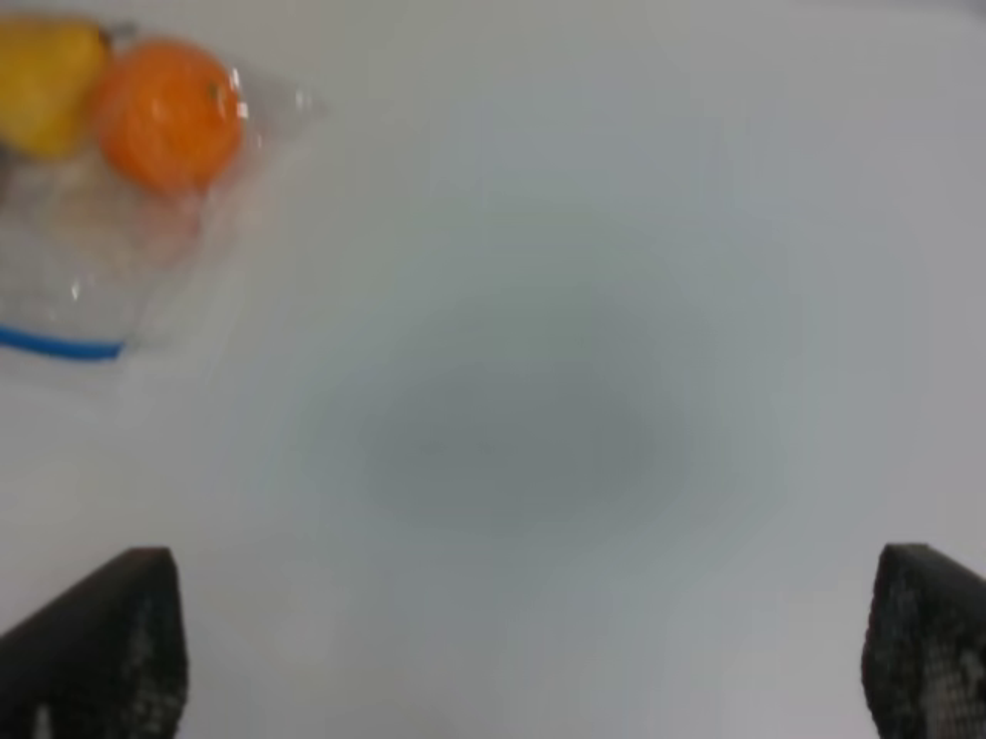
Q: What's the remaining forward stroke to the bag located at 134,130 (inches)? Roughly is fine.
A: 16 in
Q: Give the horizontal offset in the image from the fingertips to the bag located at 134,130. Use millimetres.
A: 187 mm left
